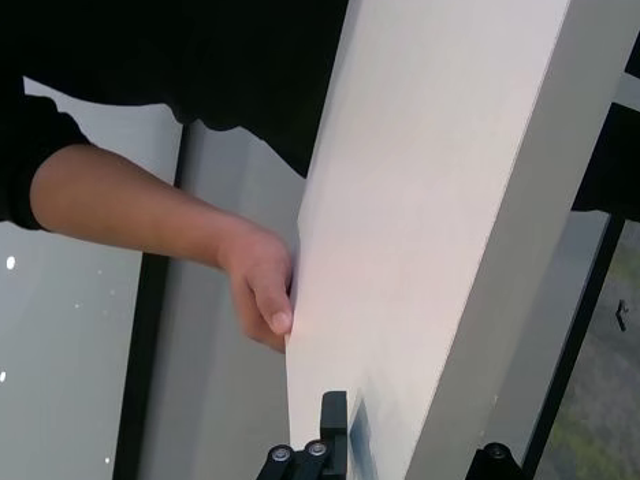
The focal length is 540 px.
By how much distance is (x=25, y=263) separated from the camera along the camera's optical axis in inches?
43.40

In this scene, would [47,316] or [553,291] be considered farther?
[553,291]

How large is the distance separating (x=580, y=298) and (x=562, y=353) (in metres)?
0.147

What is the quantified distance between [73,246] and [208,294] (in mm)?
285

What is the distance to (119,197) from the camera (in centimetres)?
47.6

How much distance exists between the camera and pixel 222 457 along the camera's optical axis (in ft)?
4.166

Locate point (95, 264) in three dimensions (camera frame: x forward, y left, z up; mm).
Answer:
(1124, 460, -52)

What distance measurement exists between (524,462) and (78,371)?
1129 millimetres

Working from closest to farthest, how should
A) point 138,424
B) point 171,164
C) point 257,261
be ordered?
point 257,261 → point 171,164 → point 138,424

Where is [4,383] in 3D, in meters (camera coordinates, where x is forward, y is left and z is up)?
(1.152, 0.668, -0.306)

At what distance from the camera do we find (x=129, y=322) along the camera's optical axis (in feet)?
3.811

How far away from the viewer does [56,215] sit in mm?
490

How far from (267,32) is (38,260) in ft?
2.765

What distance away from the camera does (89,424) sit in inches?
47.30

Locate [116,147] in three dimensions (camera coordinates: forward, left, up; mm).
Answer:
(1056, 386, 176)

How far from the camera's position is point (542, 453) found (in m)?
1.342

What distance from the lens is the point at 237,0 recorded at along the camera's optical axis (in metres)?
0.461

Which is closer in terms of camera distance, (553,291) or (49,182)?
(49,182)

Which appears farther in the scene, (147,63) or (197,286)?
(197,286)

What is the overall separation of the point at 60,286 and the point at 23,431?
0.351 m

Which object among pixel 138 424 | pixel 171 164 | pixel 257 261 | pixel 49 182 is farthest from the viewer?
pixel 138 424

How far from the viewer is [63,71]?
0.491 m

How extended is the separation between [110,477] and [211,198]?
0.702 meters
